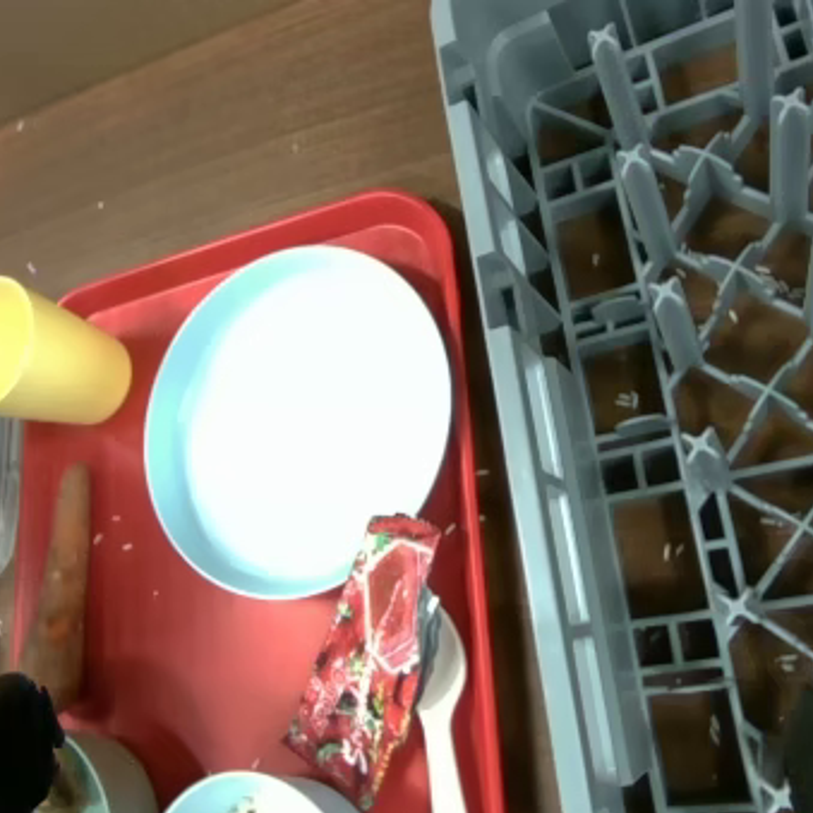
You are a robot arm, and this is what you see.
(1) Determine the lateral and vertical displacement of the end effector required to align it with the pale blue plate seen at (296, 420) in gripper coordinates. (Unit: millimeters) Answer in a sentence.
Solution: To line the gripper up with the pale blue plate seen at (296, 420) in its own frame, it should move 66 mm to the left and 98 mm down.
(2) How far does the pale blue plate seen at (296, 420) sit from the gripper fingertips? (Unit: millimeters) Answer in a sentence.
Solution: From the fingertips, the distance to the pale blue plate comes to 332 mm.
